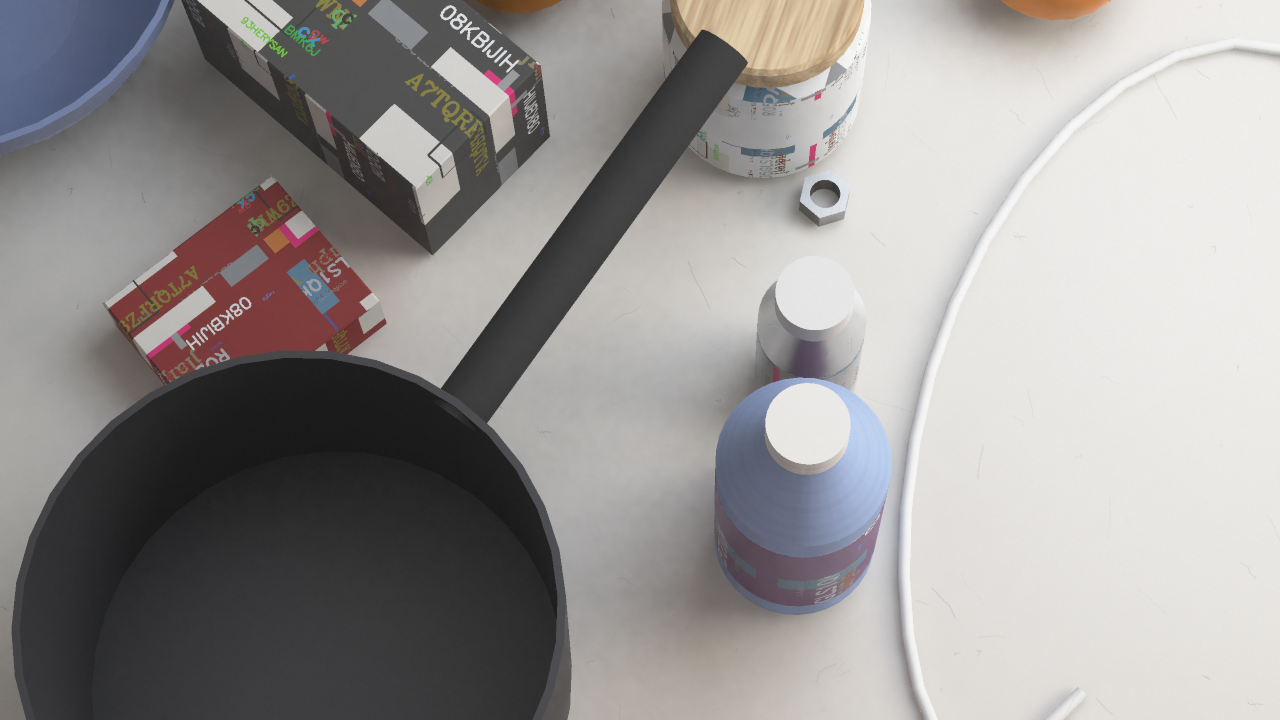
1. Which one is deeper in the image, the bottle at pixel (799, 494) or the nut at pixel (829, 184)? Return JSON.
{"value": "nut"}
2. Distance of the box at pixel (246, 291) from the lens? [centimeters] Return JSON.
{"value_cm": 114.2}
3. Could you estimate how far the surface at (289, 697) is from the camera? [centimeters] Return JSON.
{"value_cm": 111.4}
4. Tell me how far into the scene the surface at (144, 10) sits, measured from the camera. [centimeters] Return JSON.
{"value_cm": 118.8}
